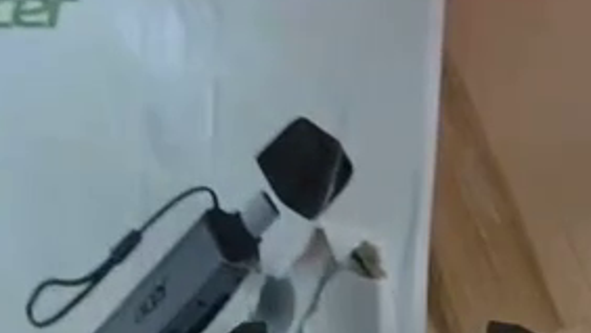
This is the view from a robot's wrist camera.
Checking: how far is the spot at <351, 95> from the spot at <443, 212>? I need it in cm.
Close to 3cm.

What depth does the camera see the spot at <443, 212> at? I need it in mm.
That's 121mm.

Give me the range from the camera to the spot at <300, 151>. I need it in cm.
Its depth is about 12cm.

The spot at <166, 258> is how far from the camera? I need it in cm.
Roughly 13cm.

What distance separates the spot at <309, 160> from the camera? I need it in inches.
Estimated at 5in.

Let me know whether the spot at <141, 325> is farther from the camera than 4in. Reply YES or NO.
YES

